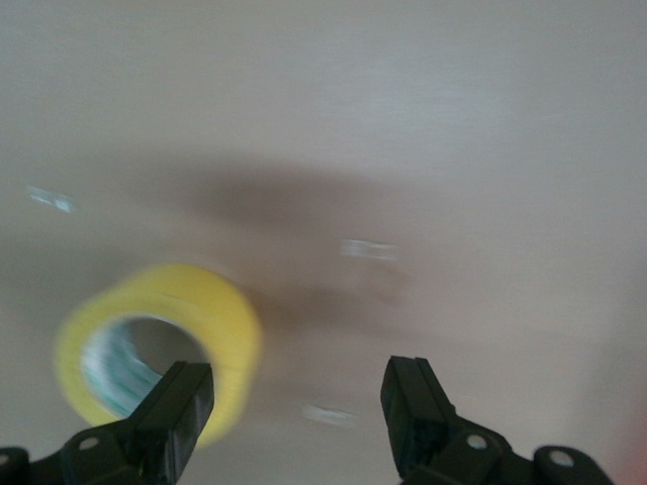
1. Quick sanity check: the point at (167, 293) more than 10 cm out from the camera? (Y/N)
Y
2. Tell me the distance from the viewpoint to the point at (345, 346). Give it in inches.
10.7 in
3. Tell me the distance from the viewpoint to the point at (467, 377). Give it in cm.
27.6 cm
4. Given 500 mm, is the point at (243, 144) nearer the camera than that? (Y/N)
Y
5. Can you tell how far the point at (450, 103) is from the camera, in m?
0.231 m
